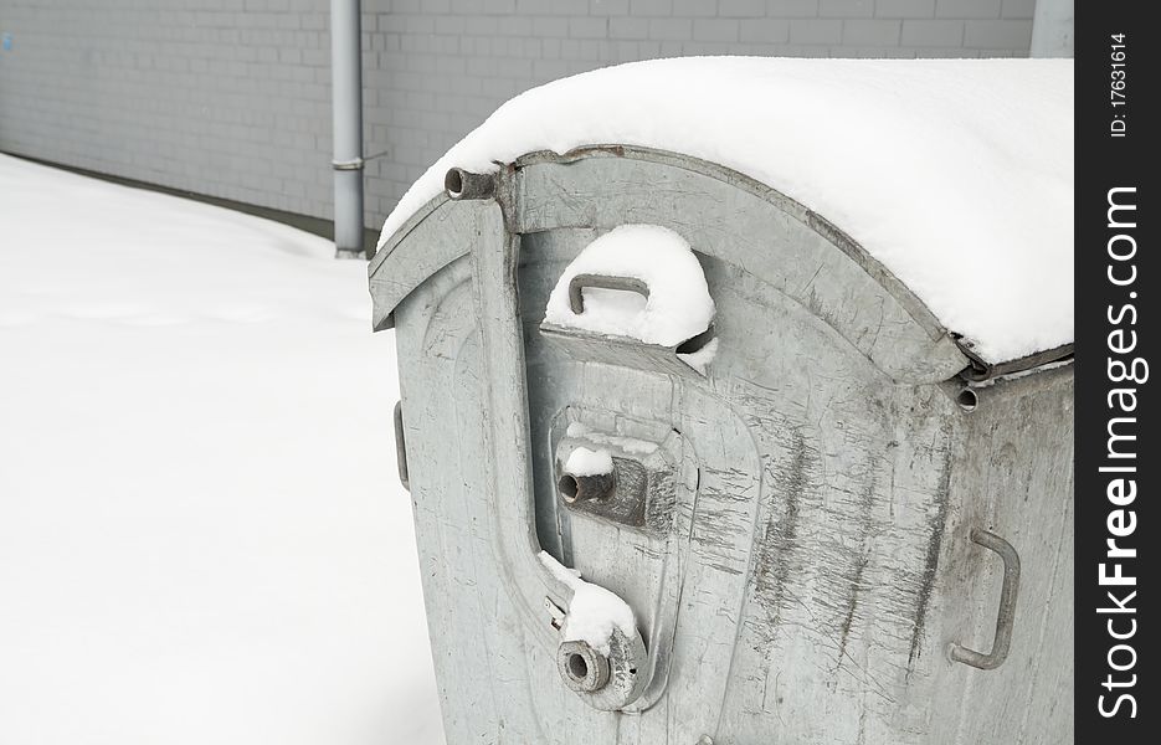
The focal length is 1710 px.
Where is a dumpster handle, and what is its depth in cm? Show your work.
Location: (1003, 605)
Edge pixels: (986, 669), (1003, 539)
Apparent span = √((1003 - 986)² + (669 - 539)²) = 131 px
True span ≈ 18.0 cm
Distance = focal length × true span / apparent span = 1710 × 18.0 / 131 = 235.0 cm
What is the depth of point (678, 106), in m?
2.54
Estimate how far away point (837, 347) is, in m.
2.40
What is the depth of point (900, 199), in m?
2.32
